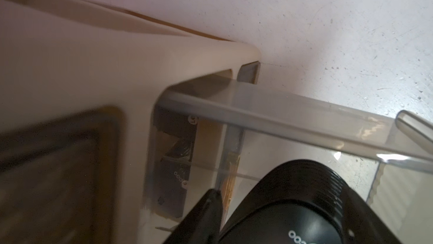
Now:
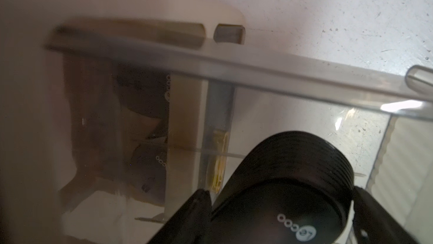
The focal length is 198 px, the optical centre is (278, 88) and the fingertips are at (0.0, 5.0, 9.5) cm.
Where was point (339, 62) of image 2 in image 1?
[339, 101]
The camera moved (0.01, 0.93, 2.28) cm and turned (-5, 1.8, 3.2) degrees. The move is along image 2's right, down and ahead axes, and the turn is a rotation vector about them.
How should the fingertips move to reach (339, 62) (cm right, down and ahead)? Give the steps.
Match in image 1: (339, 101)
Lens distortion: small, but non-square pixels can throw off triangulation
Estimated depth ~ 18.5 cm
Right of the camera = (x - centre x) * depth / focal length = (339 - 278) * 18.5 / 198 = 5.7 cm
Down from the camera = (y - centre y) * depth / focal length = (62 - 88) * 18.5 / 198 = -2.4 cm
Offset = (right, down, depth) - fingertips = (5.7, -2.4, 18.5) - (0.0, 5.0, 9.5) = (5.7, -7.4, 9.0) cm
Between the fingers? no
